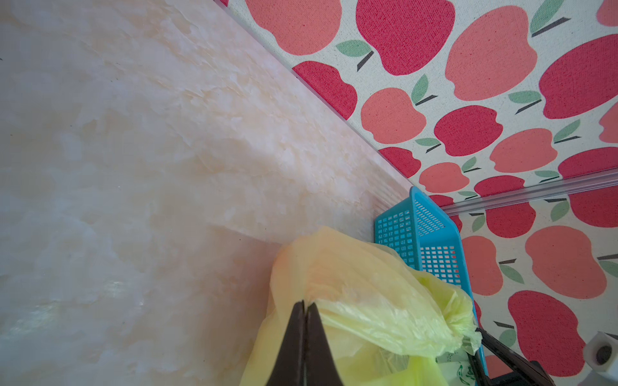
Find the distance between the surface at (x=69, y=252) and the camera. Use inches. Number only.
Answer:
6.8
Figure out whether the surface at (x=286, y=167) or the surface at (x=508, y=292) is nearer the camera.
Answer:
surface at (x=286, y=167)
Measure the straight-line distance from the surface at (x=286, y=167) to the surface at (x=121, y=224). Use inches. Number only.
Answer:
8.6
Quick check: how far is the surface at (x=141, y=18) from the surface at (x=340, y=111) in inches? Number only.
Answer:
16.0
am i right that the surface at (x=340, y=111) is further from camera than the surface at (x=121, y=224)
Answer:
yes
